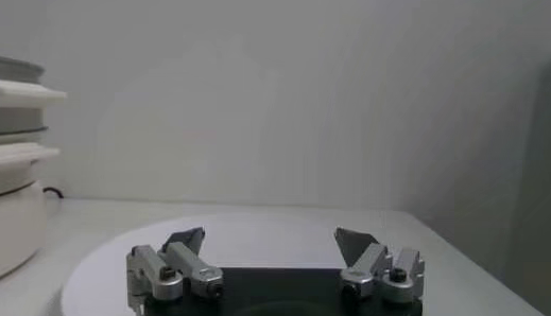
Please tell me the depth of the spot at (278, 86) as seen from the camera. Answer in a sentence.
The depth of the spot at (278, 86) is 61.1 centimeters.
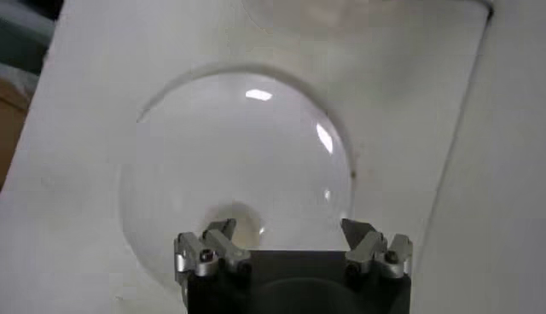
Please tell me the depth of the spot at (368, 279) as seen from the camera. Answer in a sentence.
The depth of the spot at (368, 279) is 14.1 centimeters.
